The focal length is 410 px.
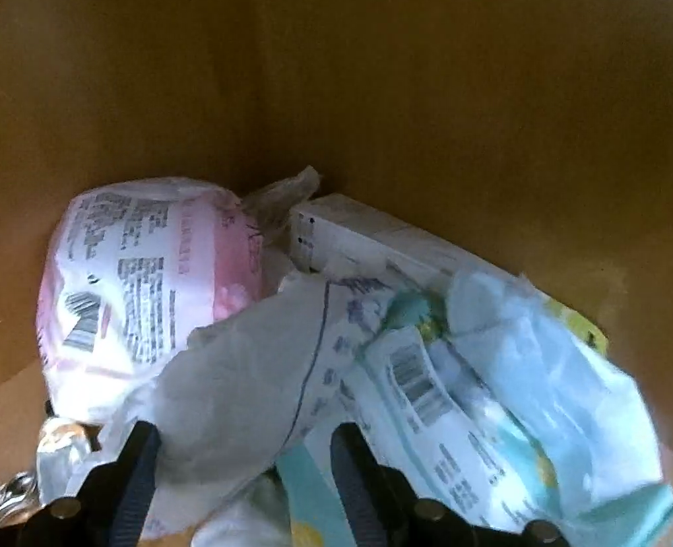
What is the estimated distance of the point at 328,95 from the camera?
0.839 ft

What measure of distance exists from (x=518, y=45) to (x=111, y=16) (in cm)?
21.6

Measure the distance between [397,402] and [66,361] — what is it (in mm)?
149

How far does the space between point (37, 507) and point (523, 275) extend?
0.985ft

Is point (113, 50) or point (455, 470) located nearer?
point (455, 470)

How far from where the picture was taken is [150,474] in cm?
9.3

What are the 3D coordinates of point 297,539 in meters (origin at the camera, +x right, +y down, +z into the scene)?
(-0.009, 0.091, 0.118)

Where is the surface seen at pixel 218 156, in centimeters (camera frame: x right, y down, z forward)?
(-8.3, -8.8, 28.2)

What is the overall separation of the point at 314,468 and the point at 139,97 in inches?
9.02

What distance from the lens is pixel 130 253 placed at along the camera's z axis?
166 millimetres

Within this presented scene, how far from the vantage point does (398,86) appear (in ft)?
0.72

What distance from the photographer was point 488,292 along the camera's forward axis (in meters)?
0.16

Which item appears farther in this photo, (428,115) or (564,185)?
(428,115)

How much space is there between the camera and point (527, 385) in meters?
0.15

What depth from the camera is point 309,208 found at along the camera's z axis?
26.2 cm

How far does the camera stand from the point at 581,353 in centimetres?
14.0

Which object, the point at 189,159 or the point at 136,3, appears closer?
the point at 136,3
